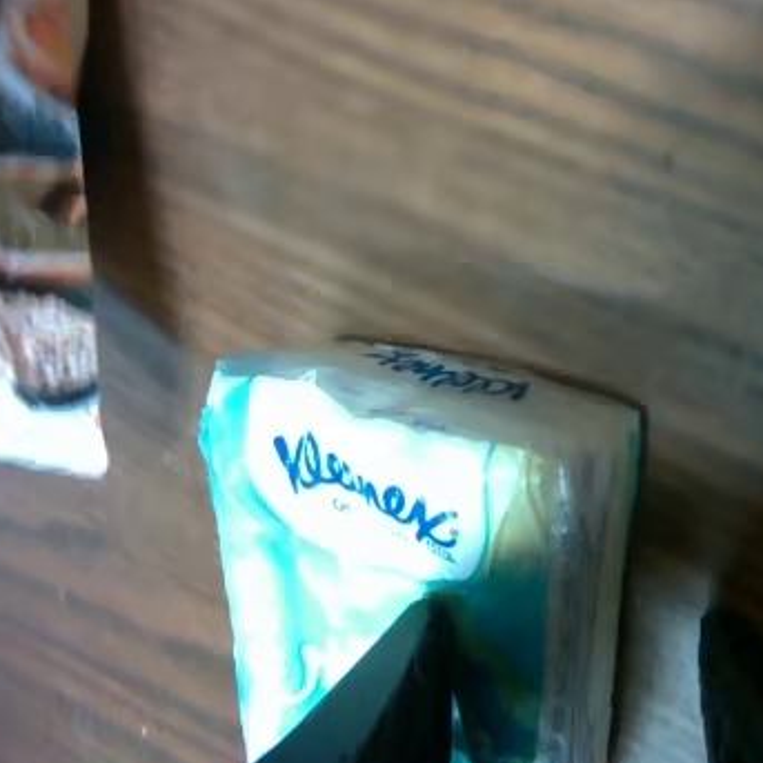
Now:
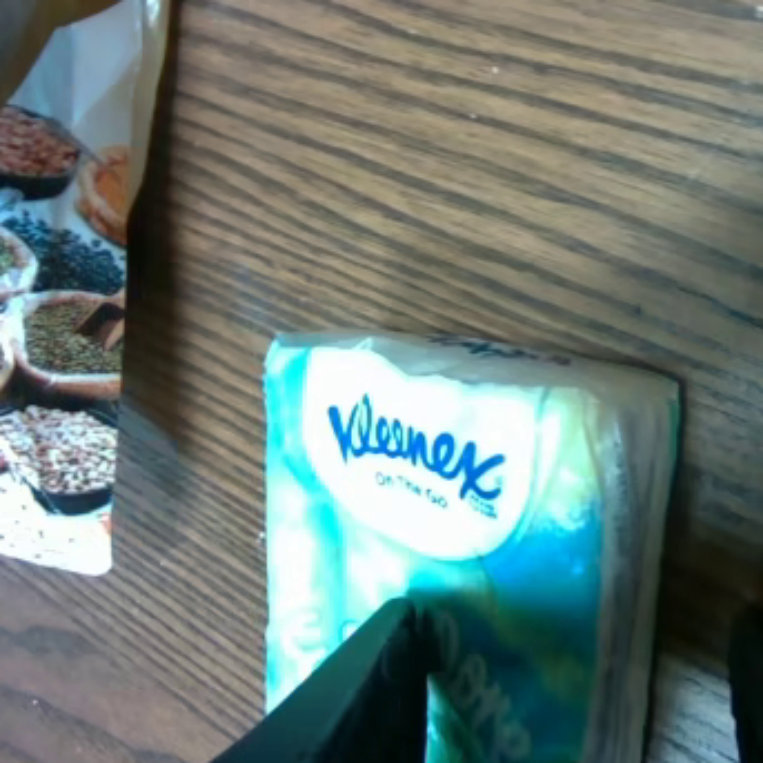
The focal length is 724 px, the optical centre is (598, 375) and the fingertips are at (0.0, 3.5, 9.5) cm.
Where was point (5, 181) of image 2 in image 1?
out of view
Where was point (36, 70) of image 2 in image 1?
out of view
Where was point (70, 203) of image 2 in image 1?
[0, 53]
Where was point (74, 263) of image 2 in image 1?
[16, 126]
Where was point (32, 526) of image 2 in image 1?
[18, 422]
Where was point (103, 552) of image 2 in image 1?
[98, 449]
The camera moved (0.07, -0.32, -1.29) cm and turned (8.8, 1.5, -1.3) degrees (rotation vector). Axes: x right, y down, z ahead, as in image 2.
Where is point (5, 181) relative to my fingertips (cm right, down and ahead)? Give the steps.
Match in image 1: out of view, so can't triangulate
Estimated depth ≈ 10.9 cm
Right of the camera ≈ -9.1 cm
Down from the camera ≈ -3.0 cm
From the fingertips = (right, down, depth) − fingertips = (-9.1, -3.0, 10.9) − (0.0, 3.5, 9.5) = (-9.1, -6.5, 1.4) cm
Between the fingers? no
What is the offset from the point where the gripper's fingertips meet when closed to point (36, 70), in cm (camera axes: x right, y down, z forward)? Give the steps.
Match in image 1: out of view, so can't triangulate
Estimated depth ≈ 11.0 cm
Right of the camera ≈ -8.7 cm
Down from the camera ≈ -4.7 cm
From the fingertips = (right, down, depth) − fingertips = (-8.7, -4.7, 11.0) − (0.0, 3.5, 9.5) = (-8.7, -8.2, 1.5) cm
Between the fingers? no
